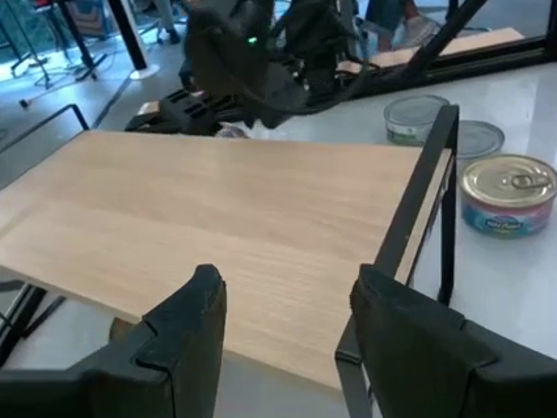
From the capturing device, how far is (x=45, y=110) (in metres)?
3.324

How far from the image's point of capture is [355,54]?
70.5cm

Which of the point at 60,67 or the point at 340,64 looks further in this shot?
the point at 60,67

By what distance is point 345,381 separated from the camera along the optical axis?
0.171 metres

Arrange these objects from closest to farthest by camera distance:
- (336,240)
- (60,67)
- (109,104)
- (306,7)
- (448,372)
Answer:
(448,372) < (336,240) < (306,7) < (109,104) < (60,67)

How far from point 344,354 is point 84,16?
14.353ft

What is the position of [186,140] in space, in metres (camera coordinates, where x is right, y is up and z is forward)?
(-0.090, 0.066, 0.409)

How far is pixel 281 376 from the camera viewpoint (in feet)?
0.672

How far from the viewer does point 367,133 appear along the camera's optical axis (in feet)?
2.097

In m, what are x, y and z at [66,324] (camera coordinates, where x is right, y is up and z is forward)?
(-0.234, -0.127, 0.449)

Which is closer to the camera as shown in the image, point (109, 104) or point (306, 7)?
point (306, 7)

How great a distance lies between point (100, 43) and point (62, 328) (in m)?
4.190

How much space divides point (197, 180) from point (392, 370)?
287mm

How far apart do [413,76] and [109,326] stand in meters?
0.589

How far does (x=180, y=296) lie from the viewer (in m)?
0.083

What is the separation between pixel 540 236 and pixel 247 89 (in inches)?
12.39

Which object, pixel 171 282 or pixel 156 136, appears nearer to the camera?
pixel 171 282

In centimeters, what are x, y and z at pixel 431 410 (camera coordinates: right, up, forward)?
(2.4, -3.2, 6.9)

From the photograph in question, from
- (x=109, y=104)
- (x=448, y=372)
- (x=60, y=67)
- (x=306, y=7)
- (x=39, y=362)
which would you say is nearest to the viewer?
(x=448, y=372)

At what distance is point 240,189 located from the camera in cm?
32.6

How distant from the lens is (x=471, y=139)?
0.553 metres

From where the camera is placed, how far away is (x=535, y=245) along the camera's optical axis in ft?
1.376

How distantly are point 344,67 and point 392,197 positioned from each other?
50.1cm
